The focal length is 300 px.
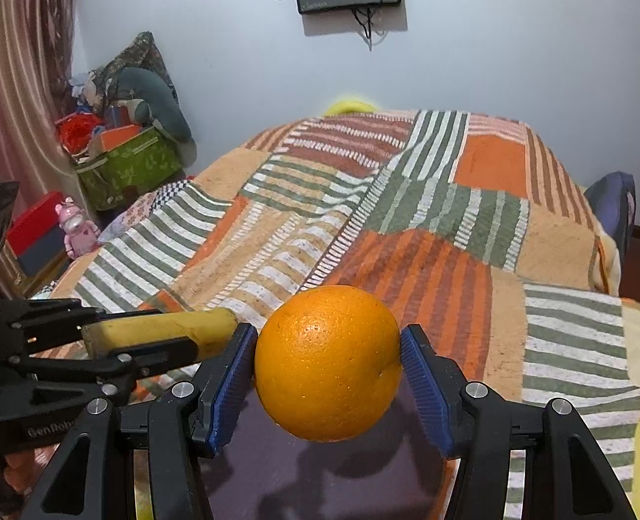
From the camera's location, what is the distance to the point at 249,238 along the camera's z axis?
371 millimetres

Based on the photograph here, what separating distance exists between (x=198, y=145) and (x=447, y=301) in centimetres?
158.2

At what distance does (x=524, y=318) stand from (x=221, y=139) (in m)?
1.535

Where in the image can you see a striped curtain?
(0, 77)

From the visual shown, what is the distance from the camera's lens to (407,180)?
410 millimetres

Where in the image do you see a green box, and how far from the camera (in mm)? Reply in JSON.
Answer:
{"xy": [128, 171], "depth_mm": 1191}

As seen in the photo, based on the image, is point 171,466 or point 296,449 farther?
point 296,449

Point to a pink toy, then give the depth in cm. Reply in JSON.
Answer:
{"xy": [73, 225], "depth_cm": 70.7}

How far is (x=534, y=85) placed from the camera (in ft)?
2.717

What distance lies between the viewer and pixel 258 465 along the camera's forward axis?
0.556 ft

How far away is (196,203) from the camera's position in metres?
0.426

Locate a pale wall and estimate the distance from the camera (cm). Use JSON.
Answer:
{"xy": [508, 53], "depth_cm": 79.2}

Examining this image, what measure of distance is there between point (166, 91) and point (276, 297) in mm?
1462

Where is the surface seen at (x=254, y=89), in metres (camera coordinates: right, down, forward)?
(-0.299, -0.769, 1.205)

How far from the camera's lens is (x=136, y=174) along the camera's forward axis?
48.67 inches

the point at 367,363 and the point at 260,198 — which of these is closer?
the point at 367,363

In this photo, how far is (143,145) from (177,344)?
4.876 feet

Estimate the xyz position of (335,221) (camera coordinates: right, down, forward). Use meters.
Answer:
(0.018, -0.044, 0.348)

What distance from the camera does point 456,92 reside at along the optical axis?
0.979m

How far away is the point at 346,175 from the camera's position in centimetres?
44.4

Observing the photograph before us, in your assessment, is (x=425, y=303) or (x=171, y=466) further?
(x=425, y=303)
